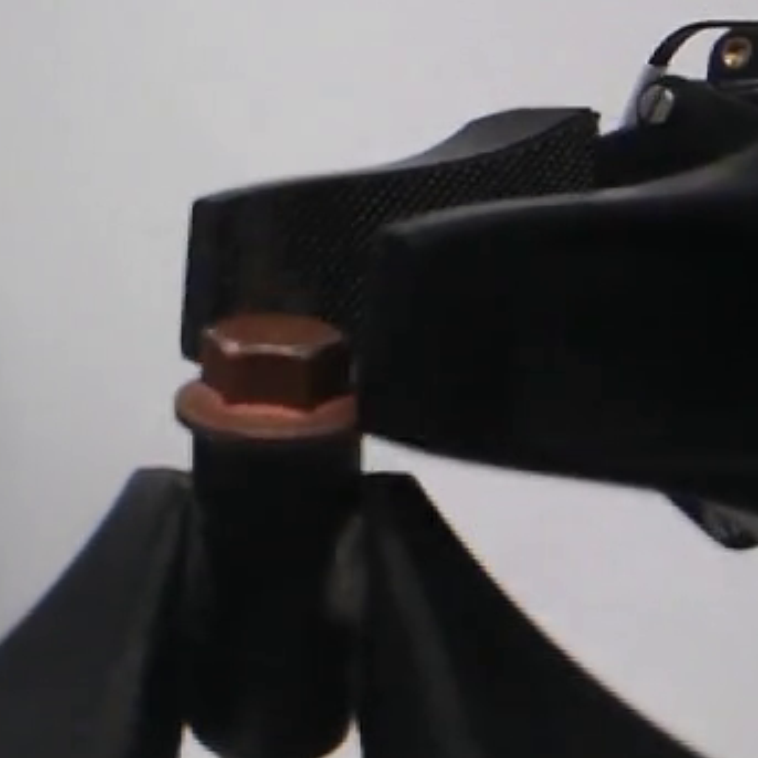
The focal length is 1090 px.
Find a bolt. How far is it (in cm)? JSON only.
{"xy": [270, 367], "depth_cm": 10.4}
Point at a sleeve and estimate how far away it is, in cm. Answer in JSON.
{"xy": [270, 613], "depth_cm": 10.2}
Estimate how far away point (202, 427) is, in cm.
10.3
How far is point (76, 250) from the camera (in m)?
0.786
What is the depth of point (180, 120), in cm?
72.3
